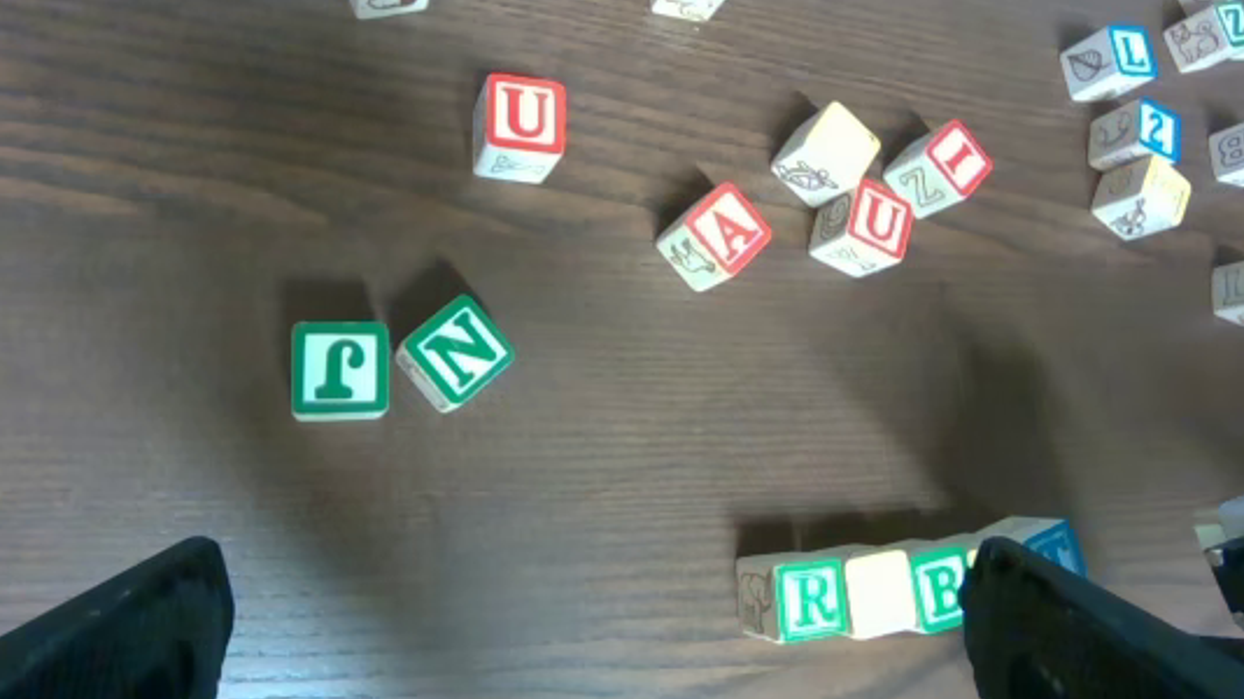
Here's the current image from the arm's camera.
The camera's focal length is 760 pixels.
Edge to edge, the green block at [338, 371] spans 0.03 metres.
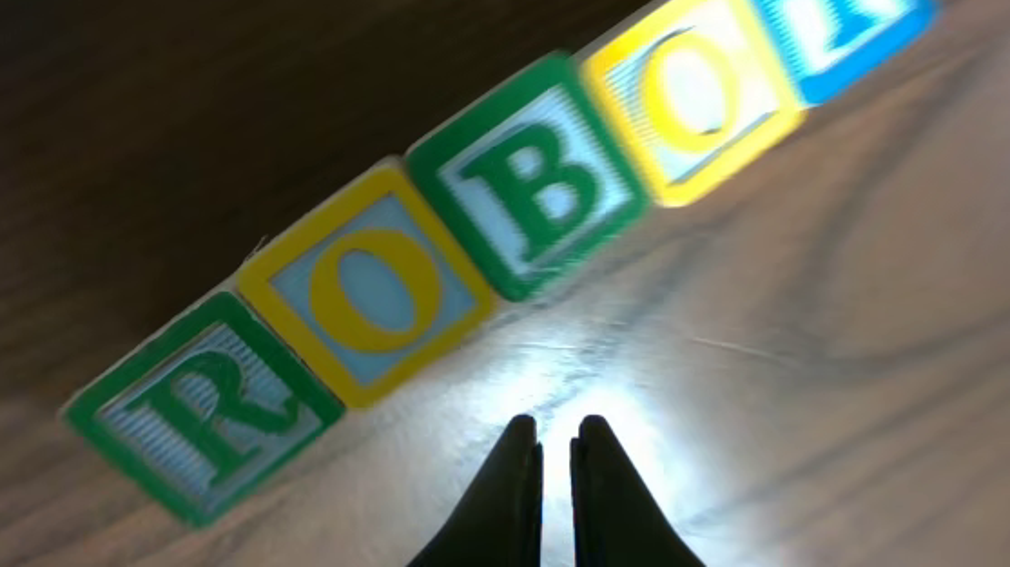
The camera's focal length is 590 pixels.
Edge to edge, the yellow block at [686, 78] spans 0.03 metres.
